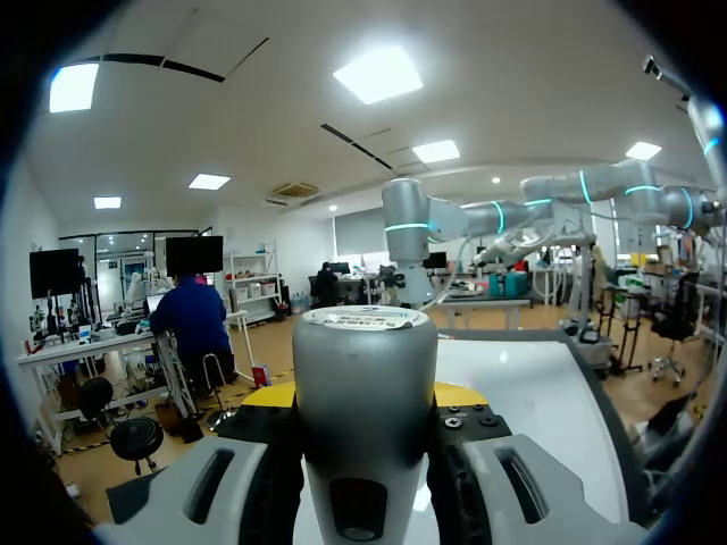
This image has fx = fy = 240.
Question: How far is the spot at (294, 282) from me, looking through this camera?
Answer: About 5490 mm.

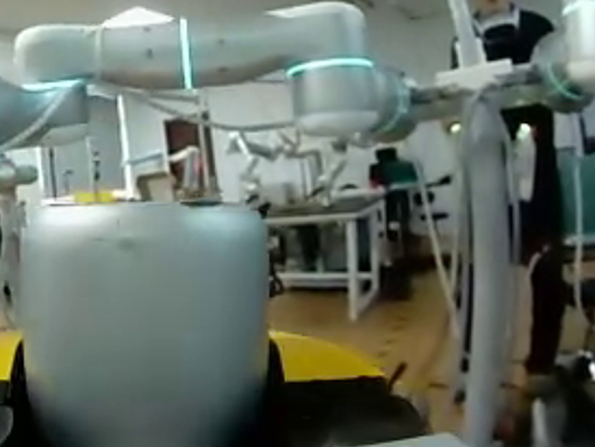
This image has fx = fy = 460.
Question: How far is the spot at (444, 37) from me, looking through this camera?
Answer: About 4766 mm.

